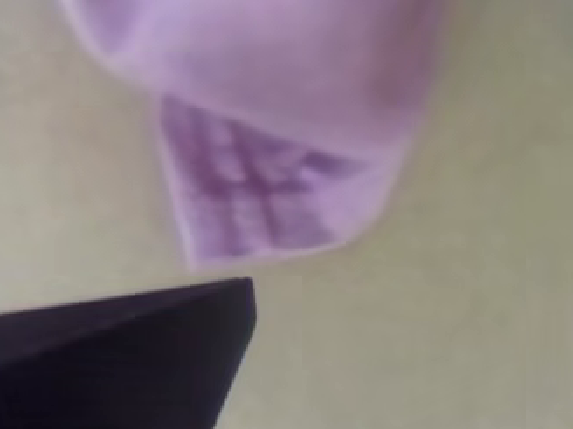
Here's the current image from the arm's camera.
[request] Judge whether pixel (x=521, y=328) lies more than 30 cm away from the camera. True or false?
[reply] False
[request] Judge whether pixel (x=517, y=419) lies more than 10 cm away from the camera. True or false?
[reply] True
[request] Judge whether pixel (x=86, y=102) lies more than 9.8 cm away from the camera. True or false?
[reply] True
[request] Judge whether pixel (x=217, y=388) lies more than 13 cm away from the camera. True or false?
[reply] False
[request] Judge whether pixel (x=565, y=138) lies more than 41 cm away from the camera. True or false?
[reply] False
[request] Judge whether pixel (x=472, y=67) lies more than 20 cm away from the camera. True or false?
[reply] True
